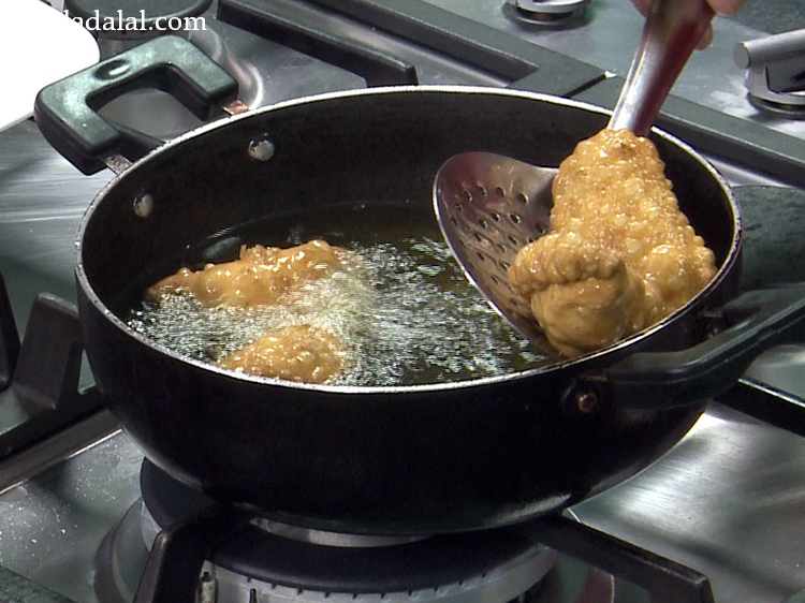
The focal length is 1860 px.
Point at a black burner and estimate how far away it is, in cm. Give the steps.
Position in the image: (363, 558)
Edges: (157, 523), (540, 577)
Span in the image = √((540 − 157)² + (577 − 523)²) = 387 px
Actual span ≈ 12.8 cm
Distance from the camera = focal length × actual span ÷ span in the image = 1860 × 12.8 ÷ 387 = 61.5 cm
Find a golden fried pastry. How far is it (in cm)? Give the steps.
Position in the image: (610, 248)
Edges: (575, 355), (644, 138)
Span in the image = √((644 − 575)² + (355 − 138)²) = 228 px
Actual span ≈ 7.7 cm
Distance from the camera = focal length × actual span ÷ span in the image = 1860 × 7.7 ÷ 228 = 62.8 cm
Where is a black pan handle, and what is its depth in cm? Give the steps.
Position in the image: (119, 78)
Edges: (42, 132), (216, 63)
Span in the image = √((216 − 42)² + (132 − 63)²) = 187 px
Actual span ≈ 7.7 cm
Distance from the camera = focal length × actual span ÷ span in the image = 1860 × 7.7 ÷ 187 = 76.6 cm
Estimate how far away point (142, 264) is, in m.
0.710
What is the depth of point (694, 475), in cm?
69.8
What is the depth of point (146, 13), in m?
0.917
